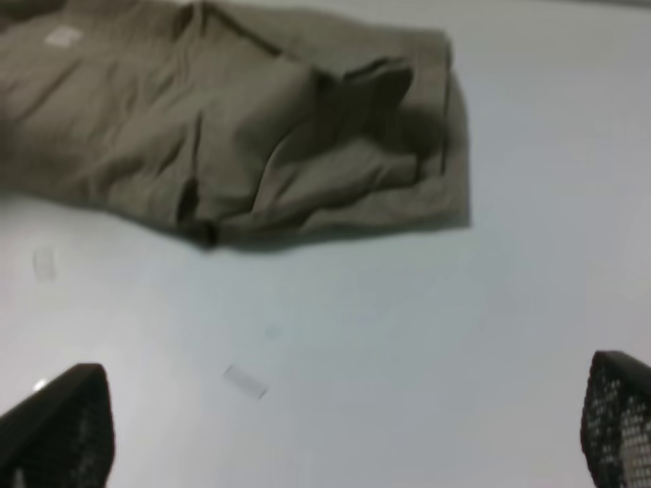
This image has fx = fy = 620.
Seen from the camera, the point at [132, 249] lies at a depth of 0.463 m.
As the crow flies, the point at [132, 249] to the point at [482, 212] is 0.264 m.
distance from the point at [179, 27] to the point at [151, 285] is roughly 0.288 m
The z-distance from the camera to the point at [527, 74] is 0.557 m.
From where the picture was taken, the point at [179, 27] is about 0.605 m away.
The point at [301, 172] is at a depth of 0.467 m.
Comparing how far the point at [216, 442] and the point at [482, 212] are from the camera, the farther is the point at [482, 212].
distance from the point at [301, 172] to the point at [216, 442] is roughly 0.202 m
